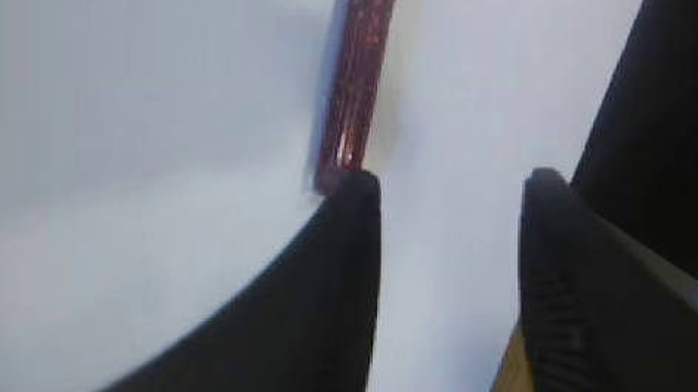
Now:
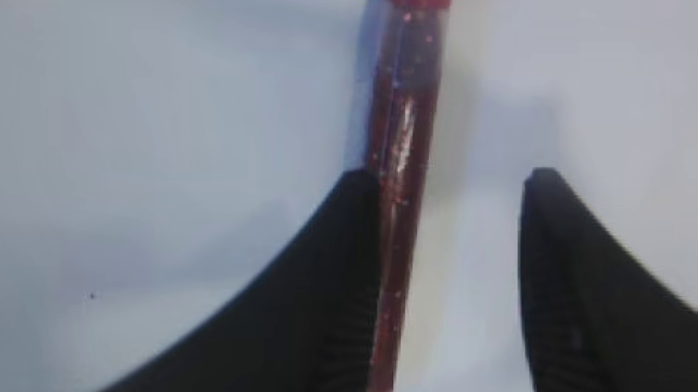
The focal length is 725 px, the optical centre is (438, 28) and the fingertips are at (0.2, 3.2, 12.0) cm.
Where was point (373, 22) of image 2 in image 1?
out of view
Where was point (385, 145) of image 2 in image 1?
out of view
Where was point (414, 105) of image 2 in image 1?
out of view
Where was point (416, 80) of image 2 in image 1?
out of view
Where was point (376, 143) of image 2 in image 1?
out of view
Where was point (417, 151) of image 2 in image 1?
[386, 1]
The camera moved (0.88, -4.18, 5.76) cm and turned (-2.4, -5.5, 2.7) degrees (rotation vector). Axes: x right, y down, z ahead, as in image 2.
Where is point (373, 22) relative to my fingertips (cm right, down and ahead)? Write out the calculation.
In image 1: out of view, so can't triangulate
Depth: about 15.2 cm
Right of the camera = (x - centre x) * depth / focal length = (373 - 438) * 15.2 / 725 = -1.4 cm
Down from the camera = (y - centre y) * depth / focal length = (22 - 28) * 15.2 / 725 = -0.1 cm
Offset = (right, down, depth) - fingertips = (-1.4, -0.1, 15.2) - (0.2, 3.2, 12.0) = (-1.6, -3.3, 3.2) cm
Is that point where the fingertips would close? no
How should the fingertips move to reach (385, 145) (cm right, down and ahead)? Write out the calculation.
In image 1: out of view, so can't triangulate
Depth: about 14.9 cm
Right of the camera = (x - centre x) * depth / focal length = (385 - 438) * 14.9 / 725 = -1.1 cm
Down from the camera = (y - centre y) * depth / focal length = (145 - 28) * 14.9 / 725 = 2.4 cm
Offset = (right, down, depth) - fingertips = (-1.1, 2.4, 14.9) - (0.2, 3.2, 12.0) = (-1.3, -0.8, 2.9) cm
Is that point where the fingertips would close? no
